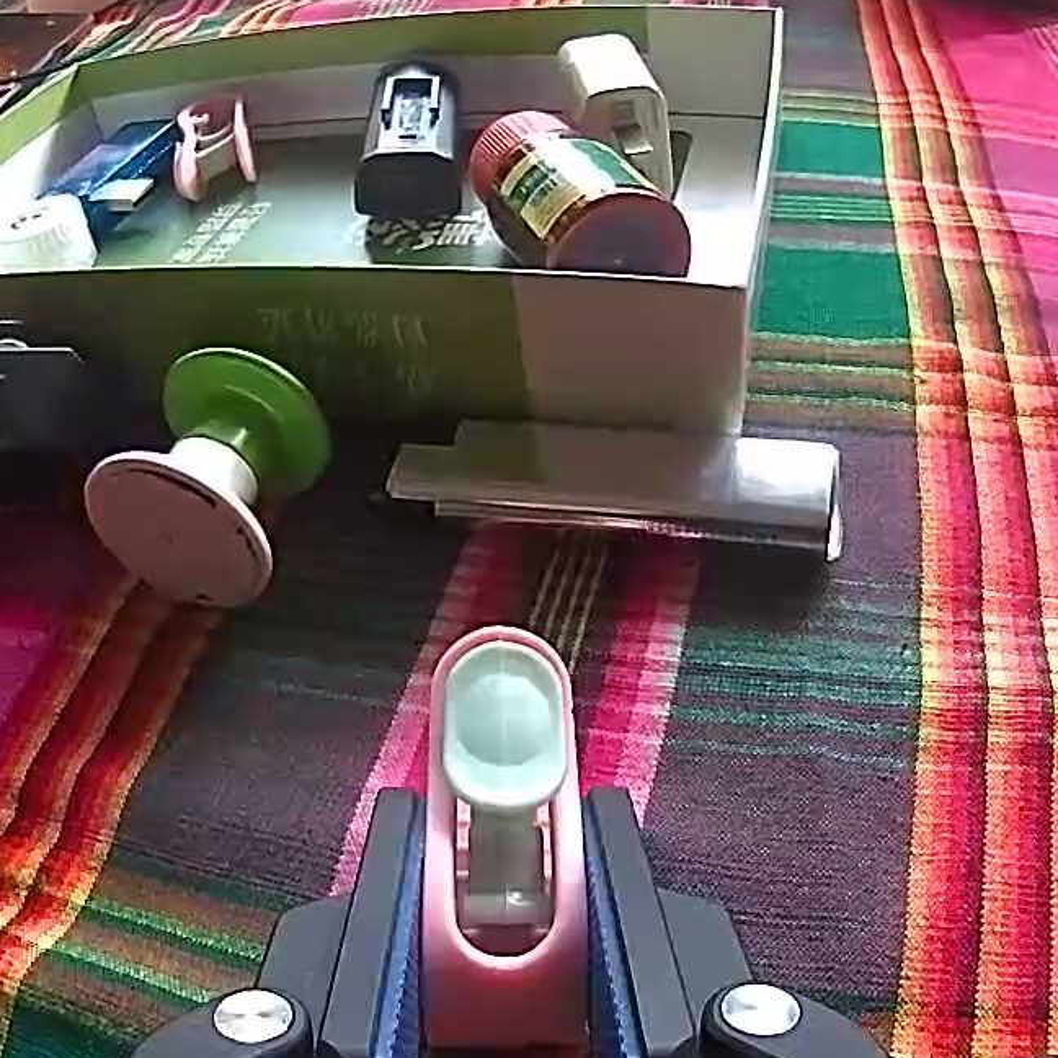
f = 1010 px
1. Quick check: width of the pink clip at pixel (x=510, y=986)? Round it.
Best guess: 2 centimeters.
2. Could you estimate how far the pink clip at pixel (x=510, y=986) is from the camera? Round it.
The depth is 10 centimeters.
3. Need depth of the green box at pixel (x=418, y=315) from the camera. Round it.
17 centimeters.
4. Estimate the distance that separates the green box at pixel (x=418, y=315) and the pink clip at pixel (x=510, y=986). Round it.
Straight line: 11 centimeters.
